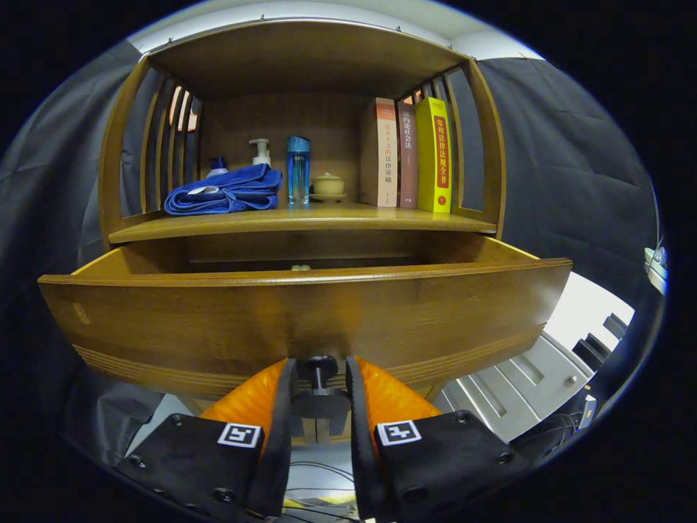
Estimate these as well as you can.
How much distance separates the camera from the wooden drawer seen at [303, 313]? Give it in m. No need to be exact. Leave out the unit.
0.12

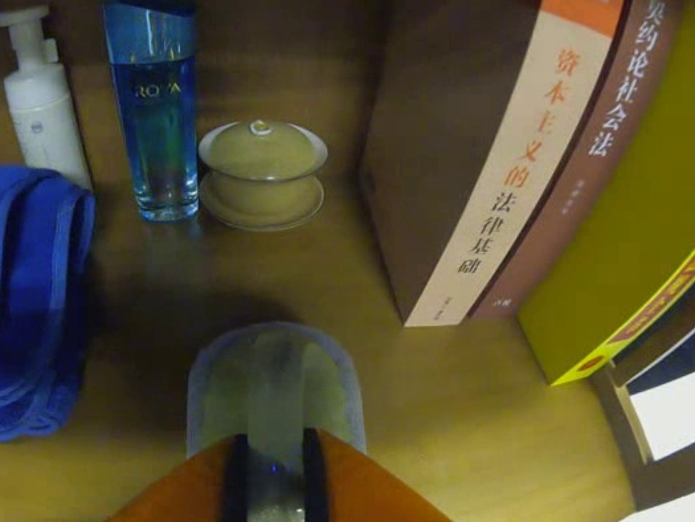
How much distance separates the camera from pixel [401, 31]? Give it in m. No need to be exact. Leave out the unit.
0.25

